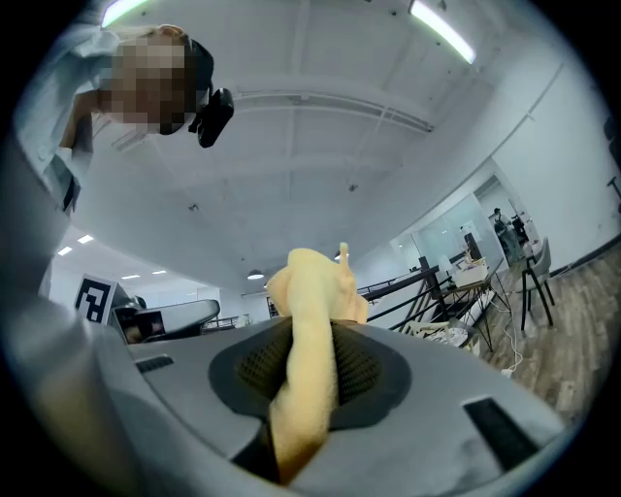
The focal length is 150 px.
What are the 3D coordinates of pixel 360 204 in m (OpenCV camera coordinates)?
(1.572, -1.303, 4.502)

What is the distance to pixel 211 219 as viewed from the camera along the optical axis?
11.194ft

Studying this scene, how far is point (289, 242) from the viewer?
18.639ft

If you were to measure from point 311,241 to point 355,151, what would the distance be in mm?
3880

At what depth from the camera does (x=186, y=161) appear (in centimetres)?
186.7

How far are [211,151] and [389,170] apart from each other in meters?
3.960

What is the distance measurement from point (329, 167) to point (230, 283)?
5608 mm

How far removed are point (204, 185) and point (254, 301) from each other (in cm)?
682.7

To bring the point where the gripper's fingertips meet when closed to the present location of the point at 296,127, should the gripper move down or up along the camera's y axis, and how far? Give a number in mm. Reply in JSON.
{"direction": "up", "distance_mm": 1953}

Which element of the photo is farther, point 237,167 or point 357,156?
point 357,156

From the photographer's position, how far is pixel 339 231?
5.742 metres

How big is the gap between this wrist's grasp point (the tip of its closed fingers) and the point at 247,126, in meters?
2.674

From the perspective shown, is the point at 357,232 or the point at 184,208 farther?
the point at 357,232

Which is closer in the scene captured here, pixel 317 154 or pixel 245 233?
pixel 317 154

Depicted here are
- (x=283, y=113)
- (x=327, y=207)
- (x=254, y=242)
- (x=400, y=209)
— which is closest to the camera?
(x=283, y=113)

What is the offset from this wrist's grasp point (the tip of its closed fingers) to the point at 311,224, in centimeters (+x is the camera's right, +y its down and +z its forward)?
(1.2, -72.8, 480.2)

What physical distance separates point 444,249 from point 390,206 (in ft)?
8.497

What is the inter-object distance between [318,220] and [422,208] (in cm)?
303.5

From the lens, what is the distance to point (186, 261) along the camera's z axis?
10.060 feet

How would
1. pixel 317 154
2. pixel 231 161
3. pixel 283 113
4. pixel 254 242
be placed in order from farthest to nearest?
pixel 254 242, pixel 317 154, pixel 231 161, pixel 283 113

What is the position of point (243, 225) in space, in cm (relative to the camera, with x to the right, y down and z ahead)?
(-200.9, -55.3, 402.2)

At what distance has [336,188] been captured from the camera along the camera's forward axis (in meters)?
3.616

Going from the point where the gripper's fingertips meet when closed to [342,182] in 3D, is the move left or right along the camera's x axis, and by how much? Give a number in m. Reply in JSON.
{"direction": "right", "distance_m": 0.763}

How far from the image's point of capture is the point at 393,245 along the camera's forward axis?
463.6 centimetres

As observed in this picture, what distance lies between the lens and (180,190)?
2311 millimetres

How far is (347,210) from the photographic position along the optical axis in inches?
181.04

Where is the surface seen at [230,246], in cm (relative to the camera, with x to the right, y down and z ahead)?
(-283.9, 5.1, 471.6)
